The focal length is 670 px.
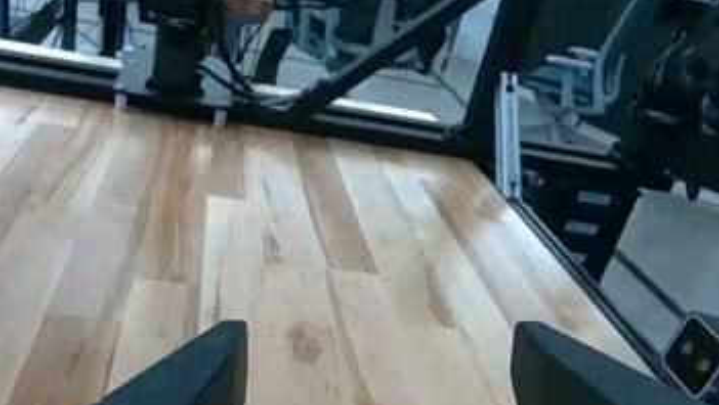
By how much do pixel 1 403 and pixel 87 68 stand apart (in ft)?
1.79

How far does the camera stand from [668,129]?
87.5cm

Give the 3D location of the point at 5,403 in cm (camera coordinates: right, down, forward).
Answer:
(-17.0, 9.7, 30.5)

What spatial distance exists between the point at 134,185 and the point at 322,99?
0.932 feet

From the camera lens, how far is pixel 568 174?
873mm

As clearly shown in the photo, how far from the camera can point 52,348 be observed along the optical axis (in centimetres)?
34.7

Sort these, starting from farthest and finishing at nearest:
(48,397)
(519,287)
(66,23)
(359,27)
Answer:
(359,27), (66,23), (519,287), (48,397)

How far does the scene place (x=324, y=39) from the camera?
275.2 centimetres

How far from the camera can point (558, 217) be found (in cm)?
89.2

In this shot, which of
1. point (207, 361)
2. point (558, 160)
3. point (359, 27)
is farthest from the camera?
point (359, 27)

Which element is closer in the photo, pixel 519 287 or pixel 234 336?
pixel 234 336

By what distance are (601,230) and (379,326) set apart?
1.854 feet

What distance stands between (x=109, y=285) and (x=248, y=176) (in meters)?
0.23

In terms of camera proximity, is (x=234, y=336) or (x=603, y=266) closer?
(x=234, y=336)

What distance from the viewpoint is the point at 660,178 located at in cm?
90.1

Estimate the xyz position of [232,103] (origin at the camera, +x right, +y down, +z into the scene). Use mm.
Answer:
(-144, -111, 751)

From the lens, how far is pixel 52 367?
33.5cm

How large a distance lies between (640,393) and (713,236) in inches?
158.35

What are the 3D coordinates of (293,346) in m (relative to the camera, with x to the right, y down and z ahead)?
(-0.040, 0.088, 0.400)

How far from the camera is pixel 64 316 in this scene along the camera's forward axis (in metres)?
0.38

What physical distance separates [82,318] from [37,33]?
77.98 inches

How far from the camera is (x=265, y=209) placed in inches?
22.36

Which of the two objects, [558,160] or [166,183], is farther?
[558,160]
